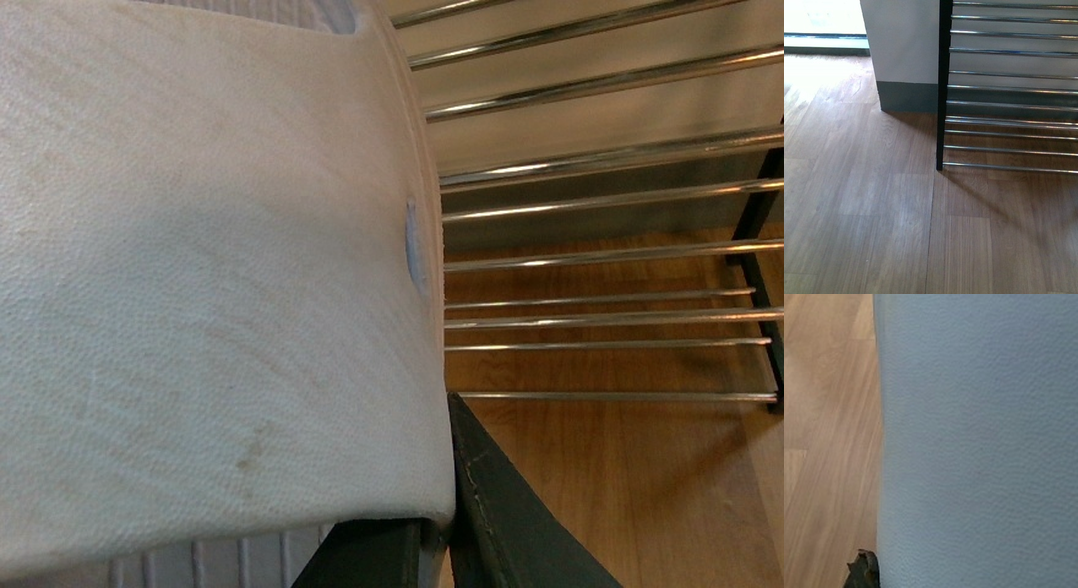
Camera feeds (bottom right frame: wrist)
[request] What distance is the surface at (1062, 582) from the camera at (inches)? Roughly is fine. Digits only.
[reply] 3
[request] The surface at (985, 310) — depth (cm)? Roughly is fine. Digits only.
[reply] 8
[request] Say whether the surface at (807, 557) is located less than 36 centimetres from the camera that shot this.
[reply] no
